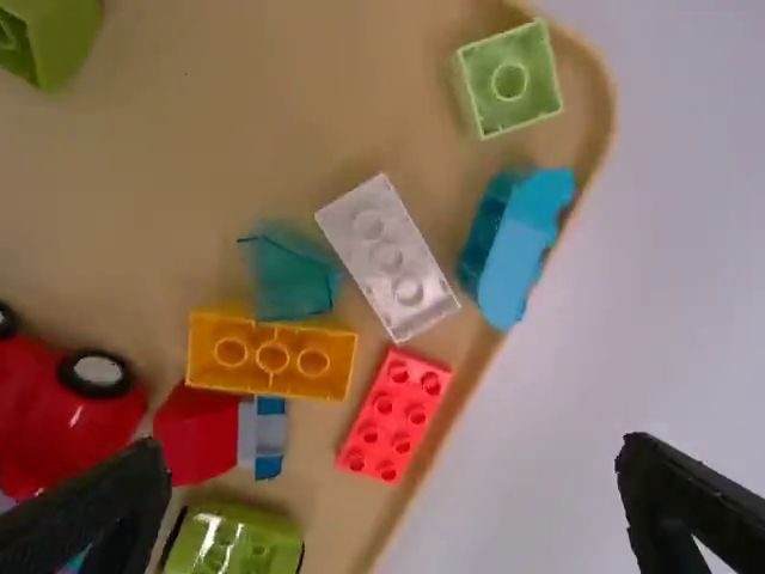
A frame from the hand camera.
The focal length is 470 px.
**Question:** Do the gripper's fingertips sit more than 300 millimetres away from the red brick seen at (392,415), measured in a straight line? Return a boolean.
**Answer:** False

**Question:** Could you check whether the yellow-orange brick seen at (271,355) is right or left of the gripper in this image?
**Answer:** Left

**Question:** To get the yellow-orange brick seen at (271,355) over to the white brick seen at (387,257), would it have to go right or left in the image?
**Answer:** Right

